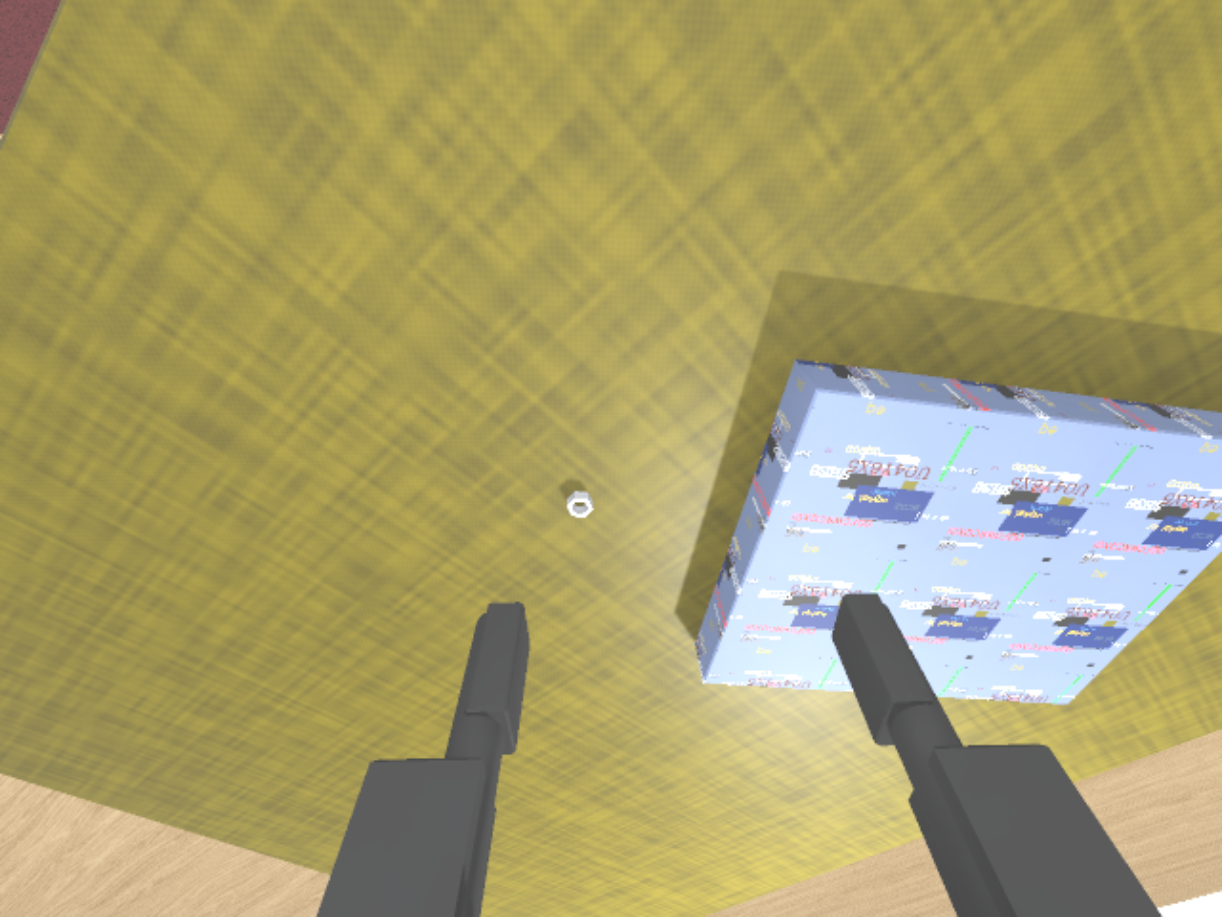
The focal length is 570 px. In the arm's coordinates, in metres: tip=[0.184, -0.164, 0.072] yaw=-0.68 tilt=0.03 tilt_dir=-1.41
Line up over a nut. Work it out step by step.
Nut: at (579, 509)
Spot straight below the gripper: (645, 412)
Offset right in the image ≈ -0.029 m
Offset up in the image ≈ -0.045 m
Image right, in the arm's axes = (cos(yaw), sin(yaw)) = (cos(-0.68), sin(-0.68)) = (0.778, -0.629)
Image up, in the arm's axes = (-sin(yaw), cos(yaw)) = (0.629, 0.778)
Move = offset right * image right + offset up * image up = -0.029 * (0.778, -0.629) + (-0.045) * (0.629, 0.778) = (-0.051, -0.017) m
New position = tip + move = (0.184, -0.164) + (-0.051, -0.017) = (0.133, -0.181) m
Distance to move = sqrt((-0.051)^2 + (-0.017)^2) = 0.054 m
Lined up already (within 0.02 m)? 0.054 >= 0.02, so no
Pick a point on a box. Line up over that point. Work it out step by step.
Box: at (963, 532)
Spot straight below the gripper: (645, 412)
Offset right in the image ≈ 0.124 m
Offset up in the image ≈ -0.047 m
Image right, in the arm's axes = (cos(yaw), sin(yaw)) = (cos(-0.68), sin(-0.68)) = (0.778, -0.629)
Image up, in the arm's axes = (-sin(yaw), cos(yaw)) = (0.629, 0.778)
Move = offset right * image right + offset up * image up = 0.124 * (0.778, -0.629) + (-0.047) * (0.629, 0.778) = (0.067, -0.115) m
New position = tip + move = (0.184, -0.164) + (0.067, -0.115) = (0.251, -0.279) m
Distance to move = sqrt(0.067^2 + (-0.115)^2) = 0.133 m
Lined up already (within 0.02 m)? 0.133 >= 0.02, so no
